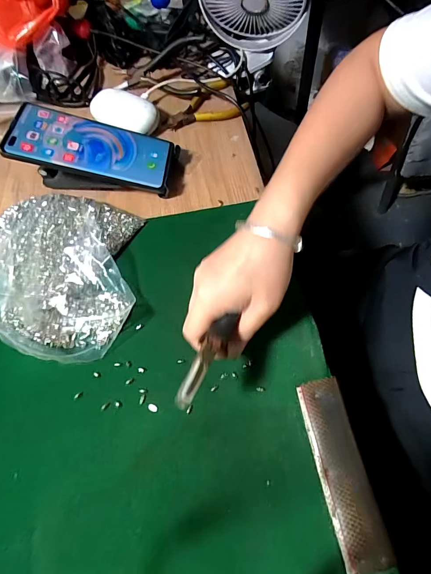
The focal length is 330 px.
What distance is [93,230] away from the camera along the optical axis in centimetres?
34.7

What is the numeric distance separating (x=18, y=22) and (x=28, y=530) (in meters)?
0.607

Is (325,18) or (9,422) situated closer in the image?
(9,422)

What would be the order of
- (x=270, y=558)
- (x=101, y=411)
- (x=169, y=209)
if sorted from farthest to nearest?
(x=169, y=209) → (x=101, y=411) → (x=270, y=558)

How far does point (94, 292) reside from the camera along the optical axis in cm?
32.9

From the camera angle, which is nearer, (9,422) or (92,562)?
(92,562)

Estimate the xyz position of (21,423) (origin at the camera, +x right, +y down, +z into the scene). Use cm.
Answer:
(-15.3, 10.4, 30.6)

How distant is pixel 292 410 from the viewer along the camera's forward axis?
0.287 m

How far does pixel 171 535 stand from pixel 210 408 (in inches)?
3.21

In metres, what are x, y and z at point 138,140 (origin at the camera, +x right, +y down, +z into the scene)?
(-0.090, -0.175, 0.382)

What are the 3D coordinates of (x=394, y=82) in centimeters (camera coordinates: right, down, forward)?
(14.2, -16.3, 23.3)

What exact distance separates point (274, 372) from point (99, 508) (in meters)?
0.159

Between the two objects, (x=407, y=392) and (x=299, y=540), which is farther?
(x=407, y=392)

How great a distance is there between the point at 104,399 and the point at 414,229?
4.582 feet

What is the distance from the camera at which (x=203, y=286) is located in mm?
245

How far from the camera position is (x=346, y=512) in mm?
254

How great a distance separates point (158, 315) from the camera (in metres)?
0.330

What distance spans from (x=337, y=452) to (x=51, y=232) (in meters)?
0.317

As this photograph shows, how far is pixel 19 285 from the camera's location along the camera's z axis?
13.26 inches

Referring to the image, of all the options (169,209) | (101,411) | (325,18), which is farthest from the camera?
(325,18)

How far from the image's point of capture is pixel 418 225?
1.299 m

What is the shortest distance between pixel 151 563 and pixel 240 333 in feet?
0.524

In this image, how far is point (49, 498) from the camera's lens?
285 mm
